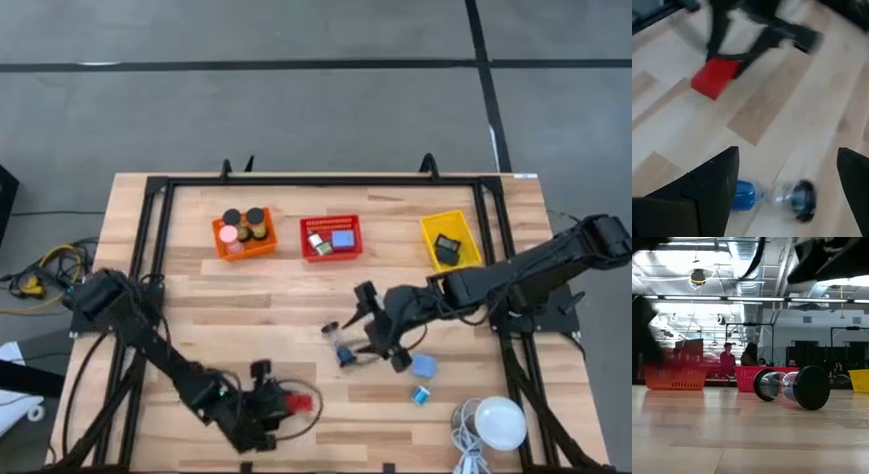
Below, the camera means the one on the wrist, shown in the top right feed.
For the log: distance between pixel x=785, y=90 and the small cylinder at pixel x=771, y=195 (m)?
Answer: 0.159 meters
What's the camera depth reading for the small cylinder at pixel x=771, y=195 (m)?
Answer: 0.248 meters
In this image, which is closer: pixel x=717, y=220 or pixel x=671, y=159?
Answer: Pixel x=717, y=220
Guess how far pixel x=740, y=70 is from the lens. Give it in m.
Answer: 0.272 meters
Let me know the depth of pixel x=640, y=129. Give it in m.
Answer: 0.252 meters
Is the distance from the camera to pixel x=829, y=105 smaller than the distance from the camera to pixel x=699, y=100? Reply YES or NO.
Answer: NO
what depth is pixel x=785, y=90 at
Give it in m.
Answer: 0.331 meters
